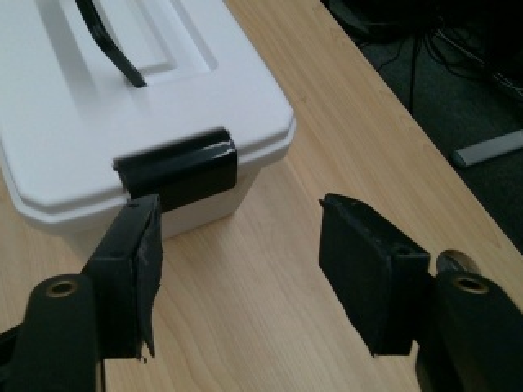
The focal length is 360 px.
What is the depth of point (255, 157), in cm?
22.5
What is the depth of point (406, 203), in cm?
38.6
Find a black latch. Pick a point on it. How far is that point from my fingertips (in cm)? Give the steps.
Where the fingertips would meet: pixel (240, 216), depth ≈ 11.2 cm
Black latch: pixel (185, 172), depth ≈ 19.7 cm
Ahead = object depth - fingertip depth = 19.7 - 11.2 = 8.5 cm
Right of the fingertips ≈ -2.3 cm
Down from the fingertips ≈ -1.9 cm
Straight-line distance = √(ahead² + right² + down²) = √(8.5² + (-2.3)² + (-1.9)²) = 9.0 cm
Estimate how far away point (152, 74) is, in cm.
23.3
